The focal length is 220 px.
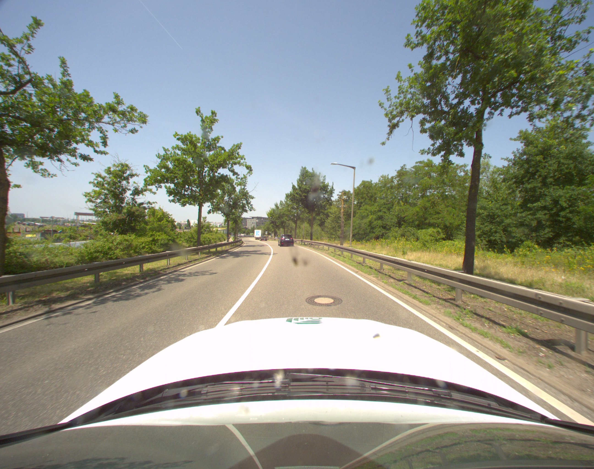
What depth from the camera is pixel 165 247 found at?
58.3ft

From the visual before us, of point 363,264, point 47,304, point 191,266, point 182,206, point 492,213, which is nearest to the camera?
point 47,304

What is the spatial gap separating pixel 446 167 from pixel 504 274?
496cm

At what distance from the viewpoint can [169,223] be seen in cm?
1938

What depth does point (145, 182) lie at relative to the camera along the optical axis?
12.8m

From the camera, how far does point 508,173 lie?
16.9m

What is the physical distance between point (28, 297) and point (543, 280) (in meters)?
13.5

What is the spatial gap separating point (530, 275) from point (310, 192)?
860 inches

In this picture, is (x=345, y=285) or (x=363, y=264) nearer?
(x=345, y=285)

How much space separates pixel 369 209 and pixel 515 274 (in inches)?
1156

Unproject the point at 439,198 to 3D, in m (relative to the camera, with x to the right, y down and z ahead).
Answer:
(19.17, -4.75, 30.85)

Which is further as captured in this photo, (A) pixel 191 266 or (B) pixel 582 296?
(A) pixel 191 266

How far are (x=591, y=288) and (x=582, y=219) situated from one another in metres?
12.5

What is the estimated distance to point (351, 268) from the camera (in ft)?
31.7

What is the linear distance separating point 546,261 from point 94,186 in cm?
2627

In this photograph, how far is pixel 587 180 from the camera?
13.2 metres

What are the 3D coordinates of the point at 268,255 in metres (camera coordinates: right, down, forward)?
(-2.43, 1.63, 16.47)

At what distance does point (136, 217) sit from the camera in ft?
55.4

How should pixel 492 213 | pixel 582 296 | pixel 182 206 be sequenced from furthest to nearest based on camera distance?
pixel 492 213
pixel 182 206
pixel 582 296

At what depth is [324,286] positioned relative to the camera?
254 inches

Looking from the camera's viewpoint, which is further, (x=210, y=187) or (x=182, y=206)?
(x=210, y=187)

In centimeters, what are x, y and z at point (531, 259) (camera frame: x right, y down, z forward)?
(1153, 132, 1112)

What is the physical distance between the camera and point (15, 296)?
194 inches
